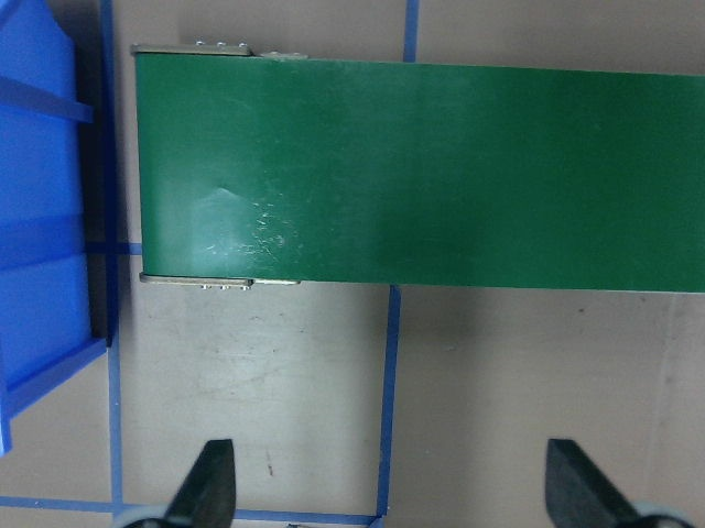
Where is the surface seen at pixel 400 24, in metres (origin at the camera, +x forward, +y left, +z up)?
(0.399, -0.035, 0.189)

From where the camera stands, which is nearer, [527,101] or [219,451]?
[219,451]

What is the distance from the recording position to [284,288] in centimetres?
42.7

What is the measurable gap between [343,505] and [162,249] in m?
0.277

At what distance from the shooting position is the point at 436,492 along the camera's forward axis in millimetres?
454

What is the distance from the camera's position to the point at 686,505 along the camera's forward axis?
1.494 feet

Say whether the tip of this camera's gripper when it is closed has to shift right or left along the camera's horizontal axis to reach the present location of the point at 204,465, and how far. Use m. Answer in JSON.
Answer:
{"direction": "left", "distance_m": 0.050}

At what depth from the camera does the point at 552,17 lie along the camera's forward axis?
39.8 cm

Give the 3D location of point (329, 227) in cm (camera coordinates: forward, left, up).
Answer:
(35.3, 1.8, 2.7)

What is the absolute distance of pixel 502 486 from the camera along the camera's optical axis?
0.453 m

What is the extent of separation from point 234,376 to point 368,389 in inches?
4.56

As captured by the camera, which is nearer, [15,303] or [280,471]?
[15,303]

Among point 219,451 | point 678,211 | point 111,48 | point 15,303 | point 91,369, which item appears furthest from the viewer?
point 91,369

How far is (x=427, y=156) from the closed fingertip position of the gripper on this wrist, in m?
0.231

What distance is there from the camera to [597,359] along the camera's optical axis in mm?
436

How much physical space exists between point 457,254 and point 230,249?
15.7 cm

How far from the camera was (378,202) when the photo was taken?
351mm

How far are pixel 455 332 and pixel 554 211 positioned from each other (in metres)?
0.135

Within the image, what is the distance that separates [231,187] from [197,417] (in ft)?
0.704

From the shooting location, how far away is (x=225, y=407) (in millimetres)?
442

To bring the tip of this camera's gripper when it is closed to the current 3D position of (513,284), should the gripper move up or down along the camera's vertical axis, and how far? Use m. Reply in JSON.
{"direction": "up", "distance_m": 0.045}

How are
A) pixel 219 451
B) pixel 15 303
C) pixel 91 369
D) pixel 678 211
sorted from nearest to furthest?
pixel 219 451 → pixel 15 303 → pixel 678 211 → pixel 91 369

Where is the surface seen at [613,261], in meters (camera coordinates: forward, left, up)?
(0.356, -0.179, 0.003)

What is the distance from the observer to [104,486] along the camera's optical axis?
0.453 metres

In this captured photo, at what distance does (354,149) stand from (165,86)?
13.0 cm

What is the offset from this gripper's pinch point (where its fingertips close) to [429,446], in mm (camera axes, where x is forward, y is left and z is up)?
(288, -52, -101)

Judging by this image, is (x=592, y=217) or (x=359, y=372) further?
(x=359, y=372)
